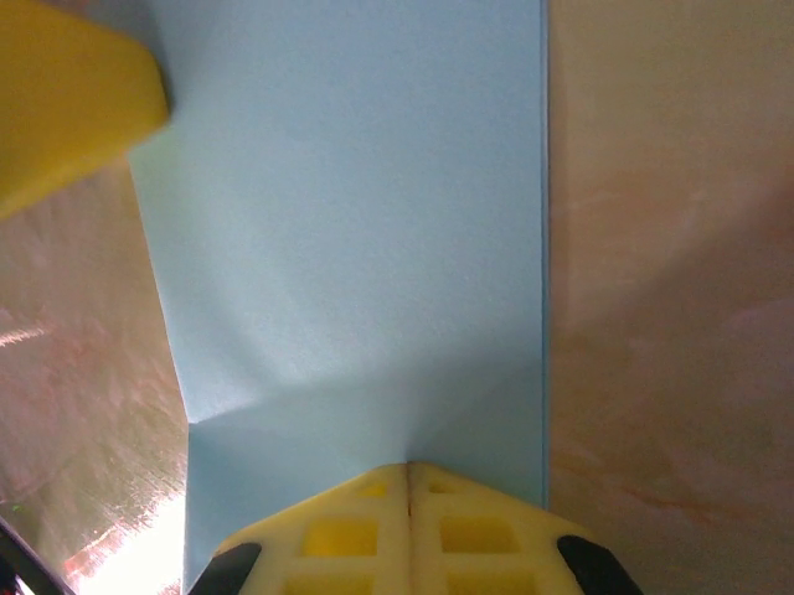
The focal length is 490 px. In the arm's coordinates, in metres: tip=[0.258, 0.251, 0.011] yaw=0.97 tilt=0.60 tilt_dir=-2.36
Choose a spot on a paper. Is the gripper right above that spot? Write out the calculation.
Paper: at (360, 248)
Going straight down, the gripper lands at: (415, 481)
Offset right in the image ≈ -0.009 m
Offset up in the image ≈ 0.046 m
Image right, in the arm's axes = (cos(yaw), sin(yaw)) = (cos(0.97), sin(0.97)) = (0.565, 0.825)
Image up, in the arm's axes = (-sin(yaw), cos(yaw)) = (-0.825, 0.565)
Move = offset right × image right + offset up × image up = -0.009 × (0.565, 0.825) + 0.046 × (-0.825, 0.565) = (-0.043, 0.019) m
New position = tip + move = (0.258, 0.251) + (-0.043, 0.019) = (0.215, 0.270) m
Distance to move = √((-0.043)² + 0.019²) = 0.047 m
Lined up (within 0.02 m)? 0.047 ≥ 0.02, so no
